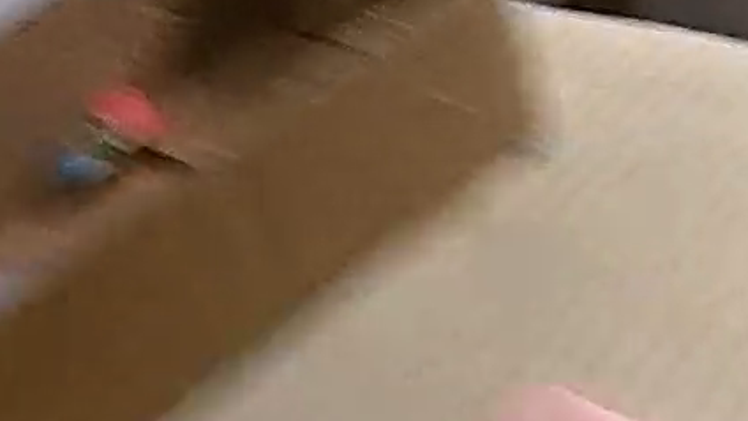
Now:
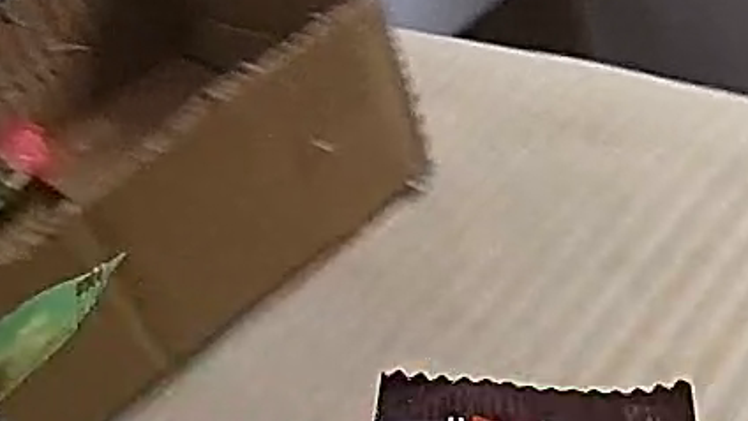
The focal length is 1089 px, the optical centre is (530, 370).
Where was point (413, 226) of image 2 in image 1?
[538, 180]
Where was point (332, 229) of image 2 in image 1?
[453, 185]
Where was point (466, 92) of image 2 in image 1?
[576, 56]
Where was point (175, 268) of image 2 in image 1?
[309, 217]
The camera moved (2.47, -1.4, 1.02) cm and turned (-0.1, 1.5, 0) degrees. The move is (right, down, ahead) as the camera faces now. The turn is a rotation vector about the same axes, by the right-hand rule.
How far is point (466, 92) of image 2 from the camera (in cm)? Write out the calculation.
Match in image 1: (576, 56)
Lens distortion: too large to triangulate
Estimated depth ≈ 33.8 cm
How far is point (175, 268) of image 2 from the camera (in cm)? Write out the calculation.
Match in image 1: (309, 217)
Lens distortion: too large to triangulate
Estimated depth ≈ 25.7 cm
